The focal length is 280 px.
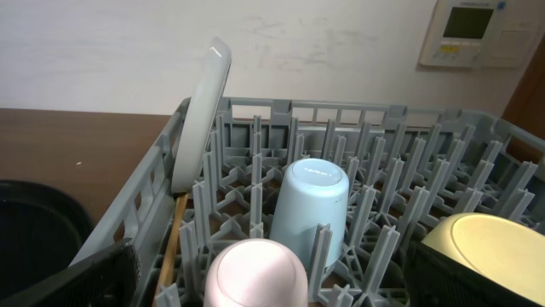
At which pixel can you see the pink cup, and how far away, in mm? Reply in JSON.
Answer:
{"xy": [255, 273], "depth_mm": 156}

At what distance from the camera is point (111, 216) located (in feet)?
0.66

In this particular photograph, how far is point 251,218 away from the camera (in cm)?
27.2

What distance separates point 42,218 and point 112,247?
33.2 cm

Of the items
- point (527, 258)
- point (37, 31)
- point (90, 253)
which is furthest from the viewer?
point (37, 31)

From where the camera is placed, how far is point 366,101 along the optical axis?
623 mm

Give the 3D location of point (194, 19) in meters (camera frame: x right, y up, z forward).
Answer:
(-0.145, 0.257, 0.530)

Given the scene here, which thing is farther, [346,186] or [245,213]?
[245,213]

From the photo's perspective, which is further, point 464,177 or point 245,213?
point 464,177

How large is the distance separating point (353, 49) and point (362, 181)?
30.1 cm

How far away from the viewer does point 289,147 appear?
429 mm

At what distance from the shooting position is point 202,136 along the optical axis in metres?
0.24

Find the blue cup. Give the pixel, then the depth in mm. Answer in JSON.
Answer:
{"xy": [311, 200], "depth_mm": 229}

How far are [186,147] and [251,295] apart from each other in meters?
0.14

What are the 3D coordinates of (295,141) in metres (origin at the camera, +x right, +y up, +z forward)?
(0.041, 0.019, 0.451)

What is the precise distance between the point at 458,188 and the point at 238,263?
0.38 meters

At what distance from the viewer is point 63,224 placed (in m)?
0.32

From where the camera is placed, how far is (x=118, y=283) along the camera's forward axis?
8.3 centimetres

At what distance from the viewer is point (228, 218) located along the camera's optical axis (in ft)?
1.04
